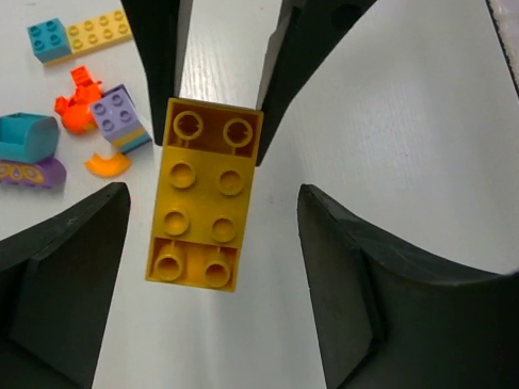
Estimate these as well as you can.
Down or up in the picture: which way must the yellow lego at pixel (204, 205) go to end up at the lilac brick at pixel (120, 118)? Up.
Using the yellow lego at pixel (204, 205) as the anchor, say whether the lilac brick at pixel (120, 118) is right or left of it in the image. Left.
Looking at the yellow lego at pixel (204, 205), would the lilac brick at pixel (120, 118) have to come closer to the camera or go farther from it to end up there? Closer.
